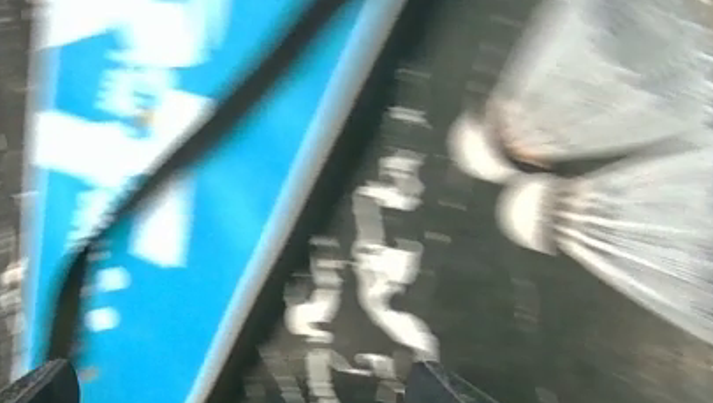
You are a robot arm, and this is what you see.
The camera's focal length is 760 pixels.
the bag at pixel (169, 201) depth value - 35.5 centimetres
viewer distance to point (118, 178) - 37.0 centimetres
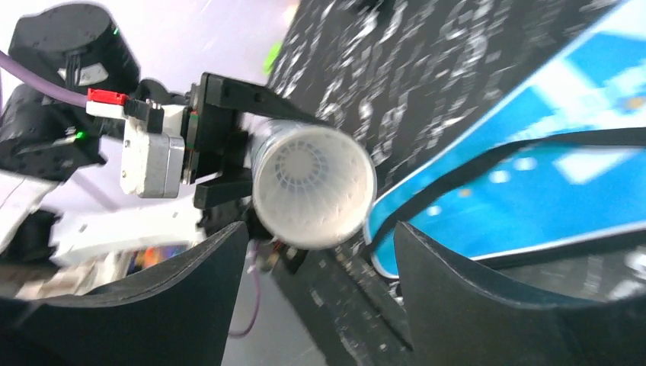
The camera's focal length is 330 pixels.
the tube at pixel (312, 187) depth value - 20.2 centimetres
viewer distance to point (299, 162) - 19.7 centimetres
